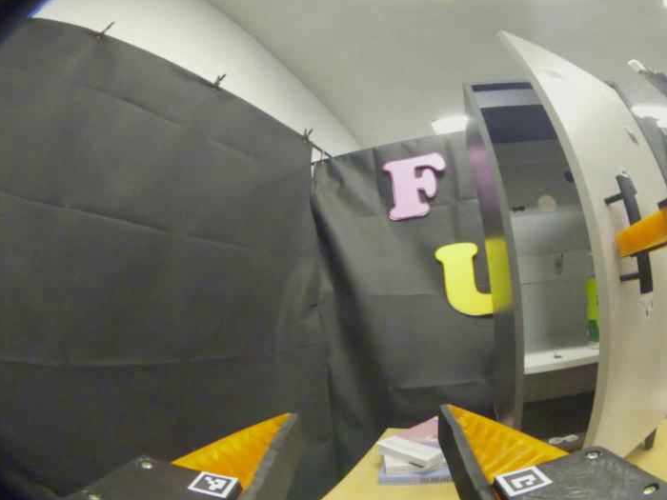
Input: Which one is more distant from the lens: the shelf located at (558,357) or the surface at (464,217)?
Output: It's the surface at (464,217).
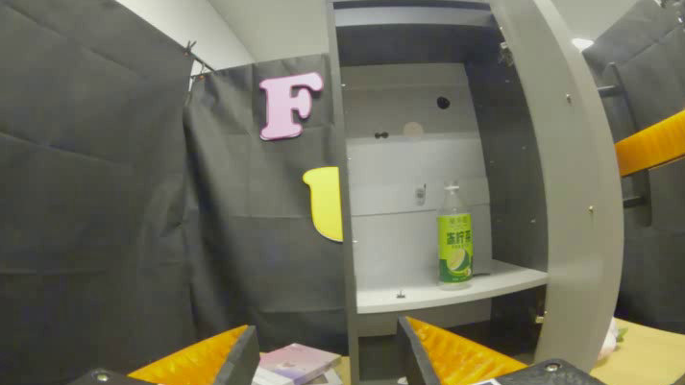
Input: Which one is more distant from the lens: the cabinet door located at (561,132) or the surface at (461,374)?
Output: It's the cabinet door located at (561,132).
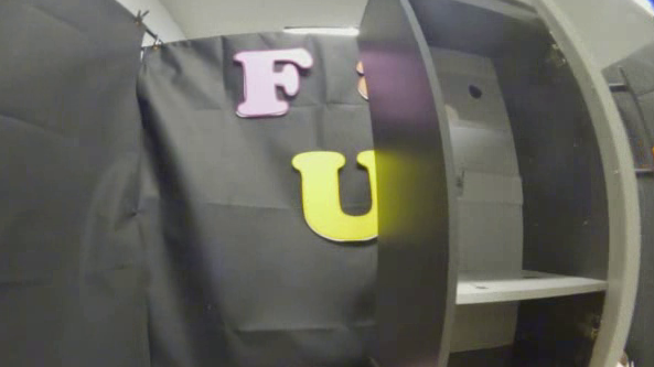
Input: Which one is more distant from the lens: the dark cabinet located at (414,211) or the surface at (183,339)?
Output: It's the surface at (183,339).
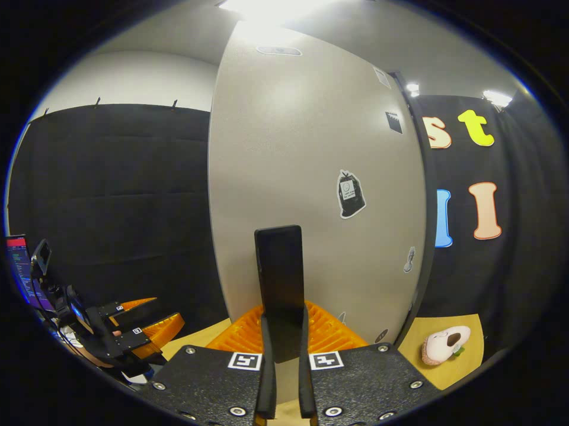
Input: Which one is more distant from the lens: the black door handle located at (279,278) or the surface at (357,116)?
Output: It's the surface at (357,116).
